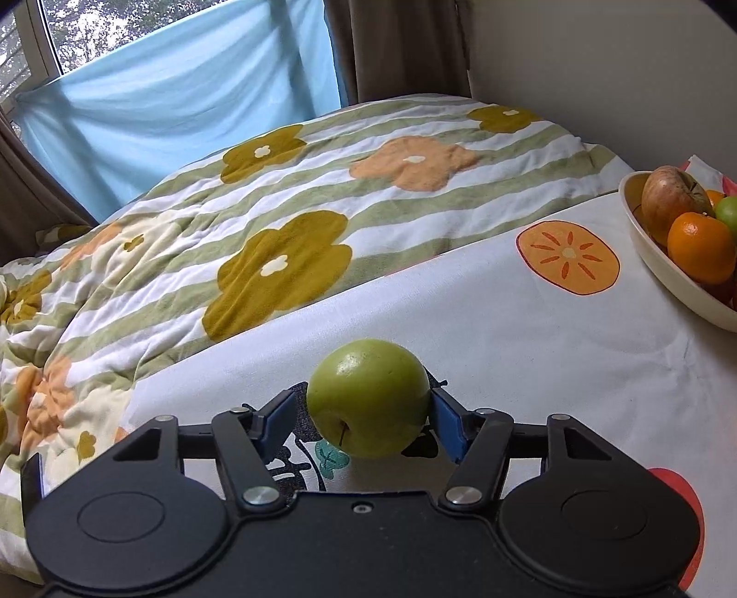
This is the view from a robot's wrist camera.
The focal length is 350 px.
Would a depth camera at this viewpoint give the orange at 566,254 a lesser depth reading than the green apple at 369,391?

no

Suppose the green apple gets packed so it sits right over the orange at 566,254. In the photo, does the green apple move left or right?

right

Suppose the frame gets spun around a half turn. Would the orange at 566,254 then be to the right or left of the green apple?

left

Is it correct to say that the green apple sits nearer to the camera than the orange at 566,254?

yes

